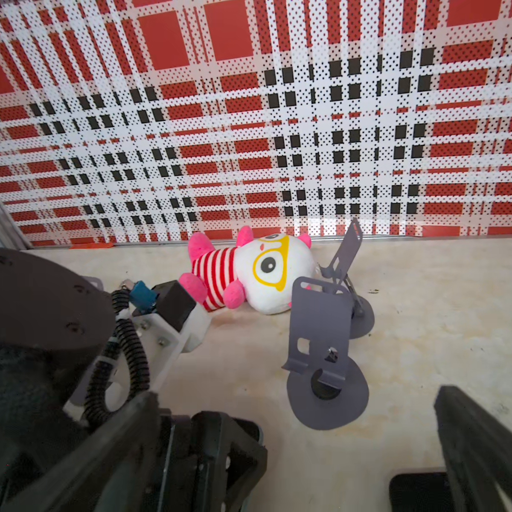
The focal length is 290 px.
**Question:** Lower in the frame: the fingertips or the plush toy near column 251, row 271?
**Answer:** the fingertips

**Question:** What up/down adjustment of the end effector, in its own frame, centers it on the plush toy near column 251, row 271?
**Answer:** down 10.5 cm

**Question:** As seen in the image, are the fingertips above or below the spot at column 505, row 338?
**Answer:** below

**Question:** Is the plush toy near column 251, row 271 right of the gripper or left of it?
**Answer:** left

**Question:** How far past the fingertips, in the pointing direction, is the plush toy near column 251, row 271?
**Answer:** about 26.3 cm

